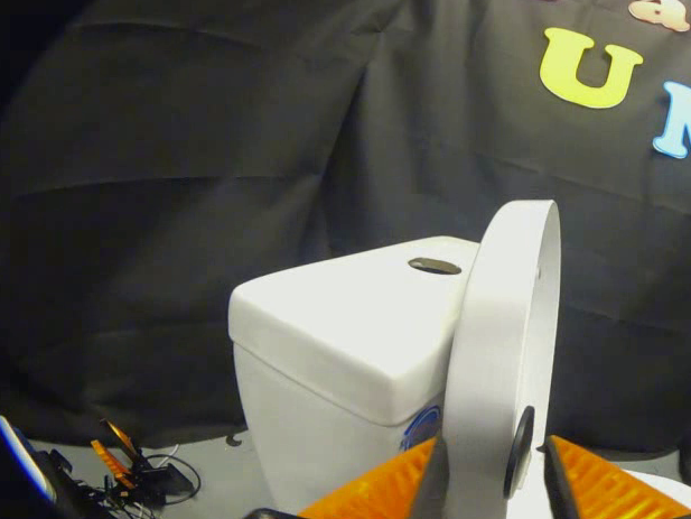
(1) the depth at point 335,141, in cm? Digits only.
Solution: 102.1
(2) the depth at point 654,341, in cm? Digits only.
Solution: 71.0
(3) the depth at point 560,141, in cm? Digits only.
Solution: 82.2
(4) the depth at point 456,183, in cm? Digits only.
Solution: 93.8
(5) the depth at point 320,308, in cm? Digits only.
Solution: 18.1
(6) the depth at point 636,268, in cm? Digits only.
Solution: 73.3
